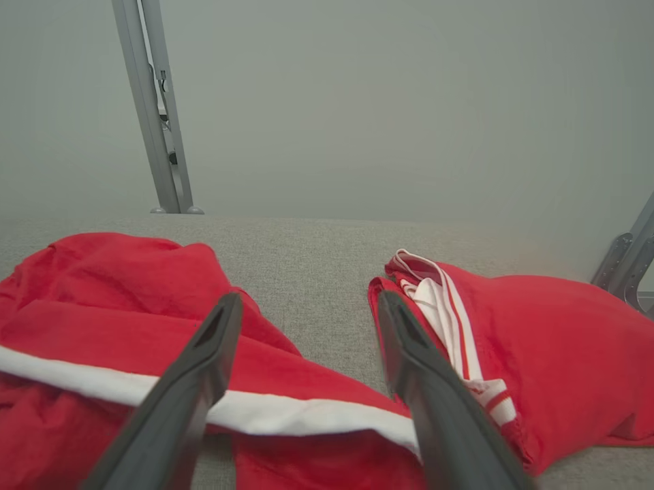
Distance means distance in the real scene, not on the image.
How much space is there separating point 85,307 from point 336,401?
0.430 feet

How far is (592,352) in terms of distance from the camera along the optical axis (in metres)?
0.208

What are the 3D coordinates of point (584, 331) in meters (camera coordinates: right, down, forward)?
(0.164, 0.055, 0.223)

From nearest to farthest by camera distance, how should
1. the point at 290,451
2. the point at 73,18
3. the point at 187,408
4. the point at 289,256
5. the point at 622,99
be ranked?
the point at 187,408
the point at 290,451
the point at 289,256
the point at 73,18
the point at 622,99

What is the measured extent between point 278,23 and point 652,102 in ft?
2.218

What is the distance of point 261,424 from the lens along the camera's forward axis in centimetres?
12.7

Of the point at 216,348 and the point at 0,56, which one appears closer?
the point at 216,348

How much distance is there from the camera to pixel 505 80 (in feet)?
1.960

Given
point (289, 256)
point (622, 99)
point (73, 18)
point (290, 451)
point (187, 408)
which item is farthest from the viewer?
point (622, 99)

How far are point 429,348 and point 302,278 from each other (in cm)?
20.7

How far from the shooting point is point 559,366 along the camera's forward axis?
0.641ft

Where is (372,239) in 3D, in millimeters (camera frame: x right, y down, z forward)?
(48, -5, 367)

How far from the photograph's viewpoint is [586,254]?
777mm

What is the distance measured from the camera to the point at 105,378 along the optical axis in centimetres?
12.8

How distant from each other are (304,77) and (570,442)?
0.600 metres

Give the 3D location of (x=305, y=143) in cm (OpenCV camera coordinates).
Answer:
(-4.3, -19.7, 65.1)

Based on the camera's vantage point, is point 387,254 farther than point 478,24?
No

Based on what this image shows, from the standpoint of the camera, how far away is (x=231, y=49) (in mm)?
566

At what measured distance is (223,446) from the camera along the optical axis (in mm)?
159

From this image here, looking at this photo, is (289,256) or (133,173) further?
(133,173)

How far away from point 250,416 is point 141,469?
0.267 feet

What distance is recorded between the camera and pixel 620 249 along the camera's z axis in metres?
0.767

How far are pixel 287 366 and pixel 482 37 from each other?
0.636 metres
